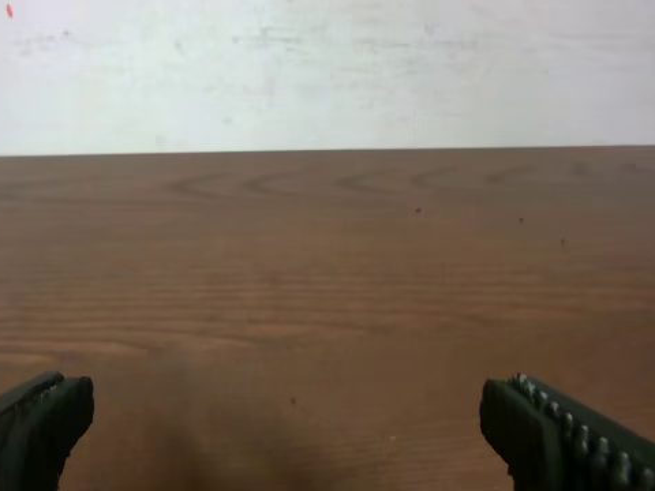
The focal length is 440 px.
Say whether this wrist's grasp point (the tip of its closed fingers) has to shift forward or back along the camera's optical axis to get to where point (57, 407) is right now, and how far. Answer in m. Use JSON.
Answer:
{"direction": "back", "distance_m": 0.017}

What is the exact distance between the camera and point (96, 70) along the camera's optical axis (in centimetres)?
49.7

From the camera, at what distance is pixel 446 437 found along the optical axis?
268 millimetres

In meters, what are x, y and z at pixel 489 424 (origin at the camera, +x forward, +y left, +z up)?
(0.097, -0.034, -0.038)

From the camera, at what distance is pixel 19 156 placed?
1.720 ft

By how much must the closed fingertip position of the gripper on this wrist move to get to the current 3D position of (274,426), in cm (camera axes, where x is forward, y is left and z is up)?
(16.6, 2.3, -7.4)

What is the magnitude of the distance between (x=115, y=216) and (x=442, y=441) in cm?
36.1

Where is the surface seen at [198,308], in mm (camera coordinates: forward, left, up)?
(337, 101, -49)

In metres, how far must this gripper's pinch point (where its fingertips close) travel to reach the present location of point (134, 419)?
0.204

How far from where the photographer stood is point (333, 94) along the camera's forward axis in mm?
584

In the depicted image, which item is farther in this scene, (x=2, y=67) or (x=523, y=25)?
(x=523, y=25)

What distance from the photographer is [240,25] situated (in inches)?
20.14

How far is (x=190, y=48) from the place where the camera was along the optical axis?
1.675 feet

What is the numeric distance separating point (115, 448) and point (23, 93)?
1.485 ft

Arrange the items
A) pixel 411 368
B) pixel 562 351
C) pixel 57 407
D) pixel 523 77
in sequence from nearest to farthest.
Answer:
1. pixel 57 407
2. pixel 411 368
3. pixel 562 351
4. pixel 523 77

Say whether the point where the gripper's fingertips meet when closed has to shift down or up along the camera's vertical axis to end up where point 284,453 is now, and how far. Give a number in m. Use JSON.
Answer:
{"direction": "down", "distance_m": 0.084}

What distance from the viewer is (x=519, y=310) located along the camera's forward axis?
371mm

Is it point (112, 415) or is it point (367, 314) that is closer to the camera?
point (112, 415)

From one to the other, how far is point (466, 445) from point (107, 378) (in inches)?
8.88

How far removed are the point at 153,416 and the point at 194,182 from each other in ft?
1.030

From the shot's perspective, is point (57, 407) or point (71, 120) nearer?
point (57, 407)

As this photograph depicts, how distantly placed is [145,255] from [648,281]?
17.83 inches

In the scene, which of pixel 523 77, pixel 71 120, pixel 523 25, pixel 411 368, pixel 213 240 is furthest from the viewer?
pixel 523 77

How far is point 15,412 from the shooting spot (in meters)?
0.069

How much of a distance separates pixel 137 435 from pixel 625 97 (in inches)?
31.12

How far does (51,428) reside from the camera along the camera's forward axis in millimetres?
75

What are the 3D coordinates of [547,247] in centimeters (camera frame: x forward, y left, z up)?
(45.2, -21.5, -0.2)
